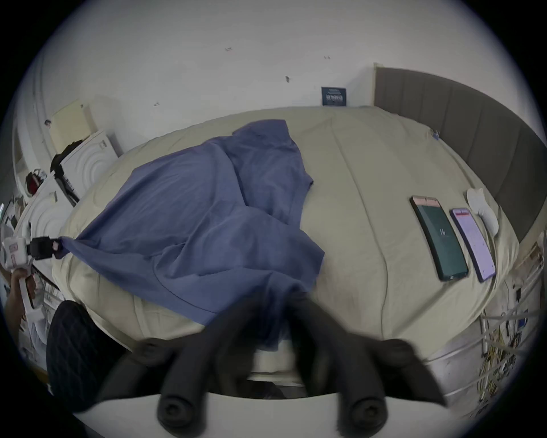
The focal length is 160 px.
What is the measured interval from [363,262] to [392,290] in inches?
2.06

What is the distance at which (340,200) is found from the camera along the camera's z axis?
0.245 m

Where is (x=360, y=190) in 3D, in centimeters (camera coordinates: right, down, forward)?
(15.1, -4.9, 25.3)

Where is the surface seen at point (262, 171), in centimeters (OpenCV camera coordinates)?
(-2.2, -9.3, 30.8)

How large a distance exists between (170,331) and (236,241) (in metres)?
0.146

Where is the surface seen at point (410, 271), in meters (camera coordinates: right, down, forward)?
(0.176, 0.068, 0.153)

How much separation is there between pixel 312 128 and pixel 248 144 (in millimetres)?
232

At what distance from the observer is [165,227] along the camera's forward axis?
0.242 meters

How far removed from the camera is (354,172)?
286 mm

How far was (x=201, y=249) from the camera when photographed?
190 millimetres

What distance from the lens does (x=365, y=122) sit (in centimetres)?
47.9

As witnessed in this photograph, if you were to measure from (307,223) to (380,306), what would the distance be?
14.4cm

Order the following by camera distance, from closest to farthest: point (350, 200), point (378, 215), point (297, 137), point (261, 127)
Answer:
1. point (378, 215)
2. point (350, 200)
3. point (261, 127)
4. point (297, 137)

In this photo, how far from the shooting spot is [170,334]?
13.8cm

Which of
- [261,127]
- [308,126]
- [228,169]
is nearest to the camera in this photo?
[228,169]

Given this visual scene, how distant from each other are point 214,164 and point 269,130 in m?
0.160

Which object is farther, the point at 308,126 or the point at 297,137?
the point at 308,126

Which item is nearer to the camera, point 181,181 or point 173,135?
point 181,181

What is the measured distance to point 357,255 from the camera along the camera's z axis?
183mm

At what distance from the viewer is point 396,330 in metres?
0.113

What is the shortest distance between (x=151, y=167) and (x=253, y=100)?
32.39 inches

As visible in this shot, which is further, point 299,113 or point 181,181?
point 299,113

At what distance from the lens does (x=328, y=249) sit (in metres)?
0.194
